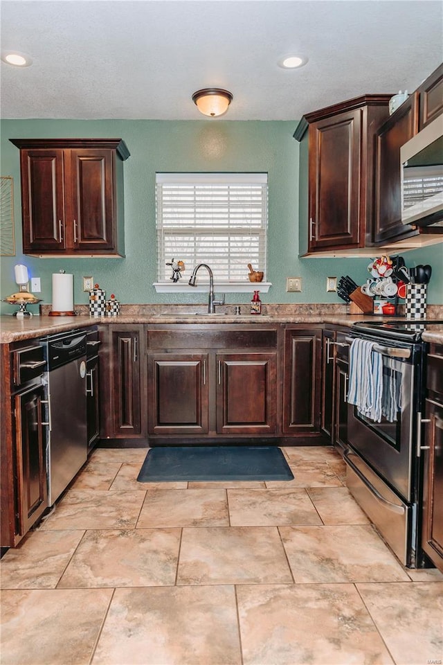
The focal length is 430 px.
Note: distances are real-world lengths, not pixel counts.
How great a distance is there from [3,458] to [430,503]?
1616 mm

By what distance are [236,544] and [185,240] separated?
7.96 feet

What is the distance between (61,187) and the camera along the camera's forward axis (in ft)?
10.3

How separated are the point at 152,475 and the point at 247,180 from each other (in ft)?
7.87

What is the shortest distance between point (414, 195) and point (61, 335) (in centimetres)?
199

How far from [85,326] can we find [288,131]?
227 cm

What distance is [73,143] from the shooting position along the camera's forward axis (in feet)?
10.2

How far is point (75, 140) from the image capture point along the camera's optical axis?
10.2ft

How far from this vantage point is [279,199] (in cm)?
351

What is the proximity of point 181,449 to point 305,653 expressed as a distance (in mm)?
1854

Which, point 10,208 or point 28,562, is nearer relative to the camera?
point 28,562

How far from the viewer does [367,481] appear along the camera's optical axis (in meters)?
2.02

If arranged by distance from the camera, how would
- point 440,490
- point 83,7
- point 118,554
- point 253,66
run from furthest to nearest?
point 253,66, point 83,7, point 118,554, point 440,490

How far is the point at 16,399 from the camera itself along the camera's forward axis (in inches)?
65.9

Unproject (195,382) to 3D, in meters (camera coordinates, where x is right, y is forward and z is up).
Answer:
(-0.18, 2.96, -0.34)

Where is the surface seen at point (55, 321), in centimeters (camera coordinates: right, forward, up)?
(-99, 254, 7)

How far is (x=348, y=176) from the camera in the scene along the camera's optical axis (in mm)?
2900

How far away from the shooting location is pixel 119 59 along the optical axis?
256 cm

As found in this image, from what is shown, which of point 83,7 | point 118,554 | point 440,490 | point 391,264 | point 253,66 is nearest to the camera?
point 440,490

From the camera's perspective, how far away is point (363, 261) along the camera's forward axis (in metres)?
3.53

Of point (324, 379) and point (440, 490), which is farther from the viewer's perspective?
point (324, 379)

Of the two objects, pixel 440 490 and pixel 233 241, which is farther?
pixel 233 241

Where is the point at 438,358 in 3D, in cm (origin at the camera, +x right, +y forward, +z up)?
(78, 152, -9)
